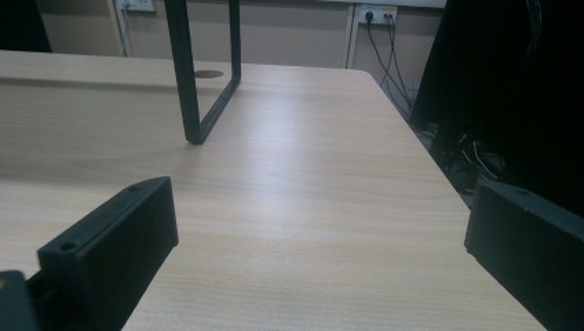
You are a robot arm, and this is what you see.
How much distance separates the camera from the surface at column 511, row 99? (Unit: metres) 1.001 metres from the camera.
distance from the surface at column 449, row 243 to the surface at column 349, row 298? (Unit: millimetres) Looks like 51 millimetres.
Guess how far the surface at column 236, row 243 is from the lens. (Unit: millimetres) Looks like 114 millimetres.
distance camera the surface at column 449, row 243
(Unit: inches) It's about 4.7 inches away.
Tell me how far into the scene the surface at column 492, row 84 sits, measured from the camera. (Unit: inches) It's about 42.5 inches away.
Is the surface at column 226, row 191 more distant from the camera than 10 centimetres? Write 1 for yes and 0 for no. 1
